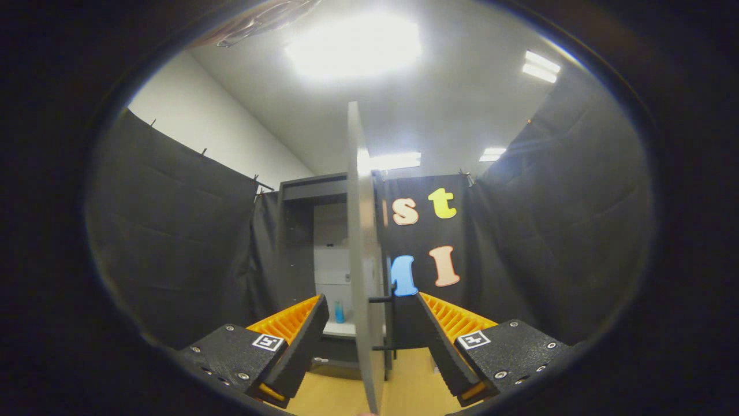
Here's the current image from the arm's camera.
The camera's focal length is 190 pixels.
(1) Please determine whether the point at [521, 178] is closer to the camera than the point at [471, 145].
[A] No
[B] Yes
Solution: B
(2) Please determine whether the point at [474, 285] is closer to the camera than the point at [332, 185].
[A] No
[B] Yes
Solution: A
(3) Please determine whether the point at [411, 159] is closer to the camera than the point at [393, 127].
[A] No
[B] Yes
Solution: A
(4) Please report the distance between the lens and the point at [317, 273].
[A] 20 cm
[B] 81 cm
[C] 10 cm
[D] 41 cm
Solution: B
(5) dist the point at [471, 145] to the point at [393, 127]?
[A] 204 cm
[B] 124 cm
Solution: B
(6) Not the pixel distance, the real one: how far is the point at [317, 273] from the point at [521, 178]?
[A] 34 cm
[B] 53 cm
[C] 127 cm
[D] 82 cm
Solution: C
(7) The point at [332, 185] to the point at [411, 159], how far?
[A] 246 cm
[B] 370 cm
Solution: A
